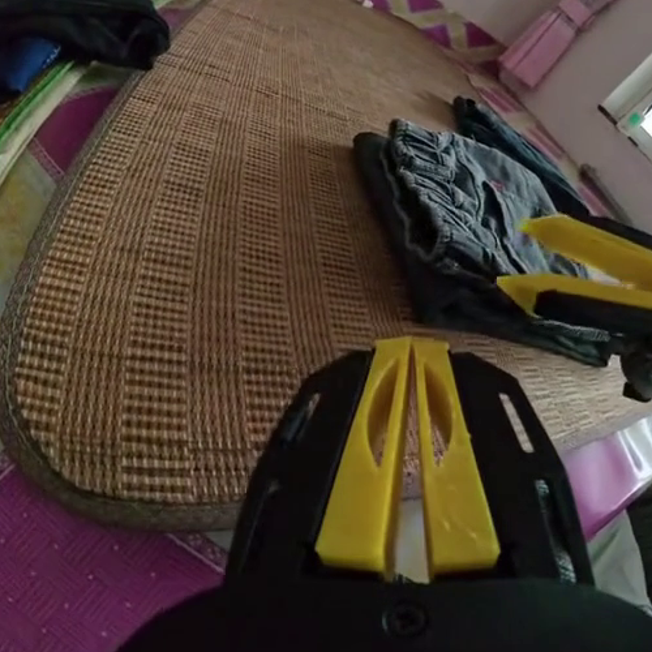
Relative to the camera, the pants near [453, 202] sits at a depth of 34.1 centimeters.
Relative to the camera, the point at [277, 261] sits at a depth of 28.7 centimeters.
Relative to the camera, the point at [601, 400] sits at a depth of 36.2 centimeters.
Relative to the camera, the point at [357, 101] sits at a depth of 54.5 centimeters.
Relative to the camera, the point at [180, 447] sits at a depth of 18.7 centimeters.
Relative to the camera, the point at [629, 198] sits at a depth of 113.9 centimeters.
